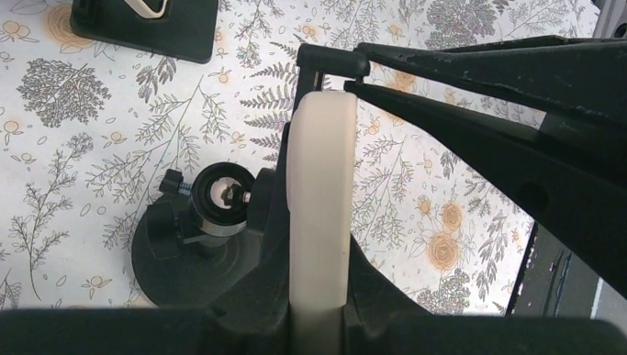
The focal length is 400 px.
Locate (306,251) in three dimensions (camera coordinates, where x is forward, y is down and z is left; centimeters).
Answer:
(7.8, 1.5, 0.1)

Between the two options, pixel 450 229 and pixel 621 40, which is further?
pixel 450 229

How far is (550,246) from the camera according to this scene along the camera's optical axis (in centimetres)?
48.6

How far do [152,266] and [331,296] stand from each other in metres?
0.269

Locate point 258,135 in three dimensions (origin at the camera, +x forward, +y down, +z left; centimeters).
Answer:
(37.6, -4.0, 5.2)

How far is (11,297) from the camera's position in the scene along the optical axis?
28.8 cm

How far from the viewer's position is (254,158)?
37.0 cm

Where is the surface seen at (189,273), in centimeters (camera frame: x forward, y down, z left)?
(31.9, 7.8, 10.0)

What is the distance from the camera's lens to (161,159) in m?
0.341

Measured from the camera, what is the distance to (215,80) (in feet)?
1.214

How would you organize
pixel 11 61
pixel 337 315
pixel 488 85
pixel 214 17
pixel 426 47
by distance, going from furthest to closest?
pixel 426 47
pixel 214 17
pixel 11 61
pixel 488 85
pixel 337 315

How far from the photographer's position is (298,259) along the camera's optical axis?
7.9 centimetres

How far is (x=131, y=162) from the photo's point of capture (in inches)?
13.07

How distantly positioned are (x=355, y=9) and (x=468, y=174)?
22.9 centimetres

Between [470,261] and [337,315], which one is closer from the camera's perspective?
[337,315]

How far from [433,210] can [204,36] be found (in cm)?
29.5

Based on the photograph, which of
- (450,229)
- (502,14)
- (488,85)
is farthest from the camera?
(502,14)

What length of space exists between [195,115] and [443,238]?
0.948 ft

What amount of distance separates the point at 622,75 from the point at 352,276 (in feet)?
0.254

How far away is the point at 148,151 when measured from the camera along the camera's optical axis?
13.32 inches

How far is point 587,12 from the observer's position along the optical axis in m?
0.600

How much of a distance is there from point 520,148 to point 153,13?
0.273 metres

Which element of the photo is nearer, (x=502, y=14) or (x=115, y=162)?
(x=115, y=162)
